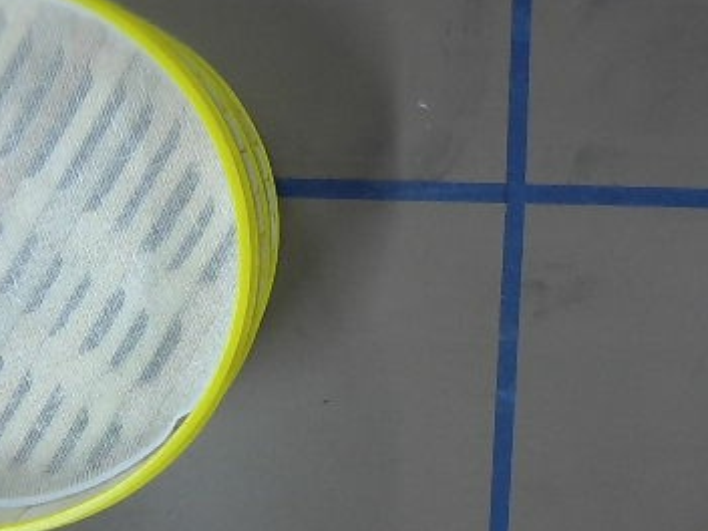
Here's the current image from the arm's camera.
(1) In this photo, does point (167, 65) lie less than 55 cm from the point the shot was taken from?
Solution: yes
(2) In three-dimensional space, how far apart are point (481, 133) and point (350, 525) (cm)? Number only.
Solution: 21.2
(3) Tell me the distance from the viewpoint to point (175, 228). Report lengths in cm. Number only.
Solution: 37.6
